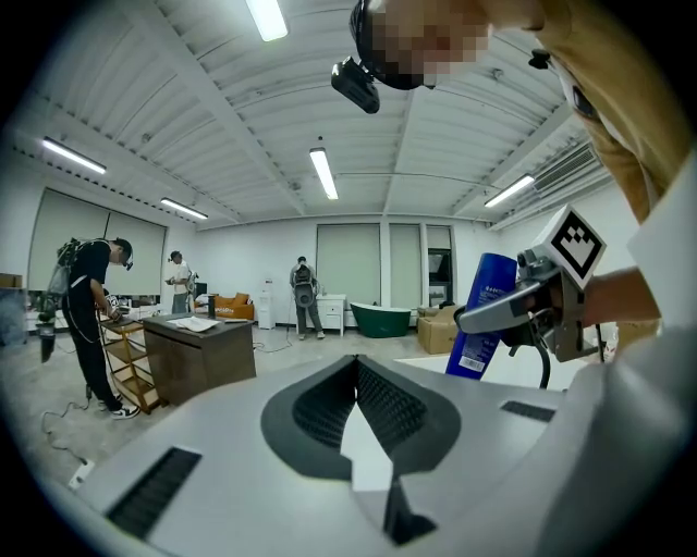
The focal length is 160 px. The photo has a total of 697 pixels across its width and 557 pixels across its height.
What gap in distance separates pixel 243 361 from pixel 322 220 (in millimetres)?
3399

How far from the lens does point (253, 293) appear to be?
3.705 meters

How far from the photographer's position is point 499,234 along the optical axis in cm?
353.7

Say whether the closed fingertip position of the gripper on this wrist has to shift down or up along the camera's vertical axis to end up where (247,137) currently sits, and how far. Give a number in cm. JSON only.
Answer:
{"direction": "up", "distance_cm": 176.0}

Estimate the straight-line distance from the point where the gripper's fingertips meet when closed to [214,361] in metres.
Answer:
1.071

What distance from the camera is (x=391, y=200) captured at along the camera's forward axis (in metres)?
3.416

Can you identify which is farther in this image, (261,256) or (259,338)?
(261,256)

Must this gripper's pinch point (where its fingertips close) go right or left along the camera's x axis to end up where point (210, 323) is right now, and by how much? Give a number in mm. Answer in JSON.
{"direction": "left", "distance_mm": 954}

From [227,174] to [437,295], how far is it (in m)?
4.954

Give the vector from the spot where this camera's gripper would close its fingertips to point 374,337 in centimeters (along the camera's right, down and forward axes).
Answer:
(42.0, 113.2, 293.1)

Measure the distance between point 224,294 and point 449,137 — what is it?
561.6 centimetres

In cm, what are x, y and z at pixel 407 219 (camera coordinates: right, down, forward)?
(134.8, -138.7, 373.2)

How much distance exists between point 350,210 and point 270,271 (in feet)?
7.766

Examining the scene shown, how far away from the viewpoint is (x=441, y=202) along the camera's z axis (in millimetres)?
3405

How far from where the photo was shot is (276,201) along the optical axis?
3.218 m

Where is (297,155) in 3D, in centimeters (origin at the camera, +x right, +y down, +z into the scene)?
(-76.4, -172.4, 195.3)

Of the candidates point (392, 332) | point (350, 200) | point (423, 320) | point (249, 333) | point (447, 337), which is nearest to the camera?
point (249, 333)

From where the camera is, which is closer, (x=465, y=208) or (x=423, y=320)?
(x=423, y=320)

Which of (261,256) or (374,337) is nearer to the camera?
(374,337)

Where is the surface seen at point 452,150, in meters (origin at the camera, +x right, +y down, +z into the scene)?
(1.453, -1.825, 1.806)

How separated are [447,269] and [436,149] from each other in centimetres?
277.9

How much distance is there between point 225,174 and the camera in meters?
2.051

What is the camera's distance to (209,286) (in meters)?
3.745

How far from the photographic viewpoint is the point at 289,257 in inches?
146.32

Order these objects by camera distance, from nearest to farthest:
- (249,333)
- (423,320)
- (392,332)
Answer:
(249,333)
(423,320)
(392,332)

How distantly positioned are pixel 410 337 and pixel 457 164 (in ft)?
10.123

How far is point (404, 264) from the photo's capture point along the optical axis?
3.738 meters
